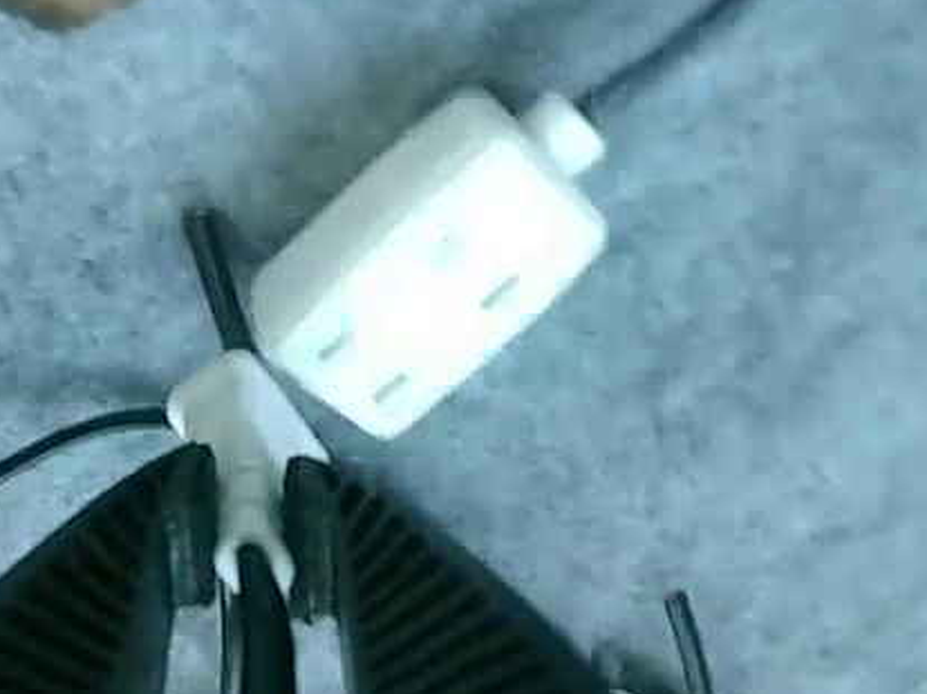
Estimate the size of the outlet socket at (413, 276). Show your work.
Real size ≈ 5.9 cm
Edges: (297, 383), (582, 124)
Apparent size = √((582 - 297)² + (383 - 124)²) = 385 px
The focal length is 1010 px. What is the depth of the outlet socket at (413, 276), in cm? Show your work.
Depth = focal length · real size / apparent size = 1010 · 5.9 / 385 = 15.5 cm
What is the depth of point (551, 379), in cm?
18.5
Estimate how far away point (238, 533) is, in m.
0.12
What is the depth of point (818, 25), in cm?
16.3
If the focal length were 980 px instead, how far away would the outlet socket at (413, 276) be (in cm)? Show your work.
Depth = focal length · real size / apparent size = 980 · 5.9 / 385 = 15.0 cm
